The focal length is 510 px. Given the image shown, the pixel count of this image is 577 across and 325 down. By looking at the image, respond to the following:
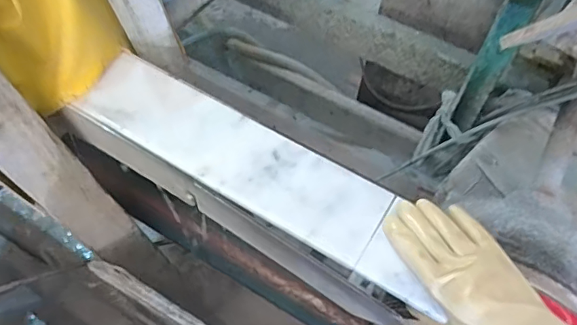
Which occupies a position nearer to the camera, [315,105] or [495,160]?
[495,160]

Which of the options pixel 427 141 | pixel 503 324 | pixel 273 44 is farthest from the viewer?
pixel 273 44

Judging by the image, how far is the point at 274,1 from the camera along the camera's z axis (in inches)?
49.43

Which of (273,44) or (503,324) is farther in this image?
(273,44)

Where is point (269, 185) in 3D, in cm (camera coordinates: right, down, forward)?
(-2.1, 2.5, 56.6)

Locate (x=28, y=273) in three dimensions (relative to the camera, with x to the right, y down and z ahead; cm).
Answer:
(-57.8, 24.7, 114.4)

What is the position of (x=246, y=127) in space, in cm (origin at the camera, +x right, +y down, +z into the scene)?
(-5.0, -4.1, 60.6)

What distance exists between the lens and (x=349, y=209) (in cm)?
54.7

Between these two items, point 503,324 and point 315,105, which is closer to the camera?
point 503,324

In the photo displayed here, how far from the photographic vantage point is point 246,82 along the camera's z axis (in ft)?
5.217

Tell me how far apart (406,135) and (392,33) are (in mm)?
320

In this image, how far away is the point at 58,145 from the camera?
60.4 centimetres

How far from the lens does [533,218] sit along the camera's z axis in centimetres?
58.9

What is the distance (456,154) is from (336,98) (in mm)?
438

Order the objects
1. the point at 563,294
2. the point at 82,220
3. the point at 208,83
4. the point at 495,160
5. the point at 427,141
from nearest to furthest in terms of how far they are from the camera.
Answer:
the point at 563,294 < the point at 82,220 < the point at 495,160 < the point at 427,141 < the point at 208,83

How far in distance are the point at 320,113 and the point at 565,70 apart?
658mm

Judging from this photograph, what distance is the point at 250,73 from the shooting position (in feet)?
5.086

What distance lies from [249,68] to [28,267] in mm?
801

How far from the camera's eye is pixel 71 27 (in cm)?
59.6

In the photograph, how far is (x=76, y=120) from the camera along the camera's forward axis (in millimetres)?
633

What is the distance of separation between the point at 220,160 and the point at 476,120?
2.089 feet

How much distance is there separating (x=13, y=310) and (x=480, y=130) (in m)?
1.173

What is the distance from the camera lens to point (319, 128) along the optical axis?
158.1 cm
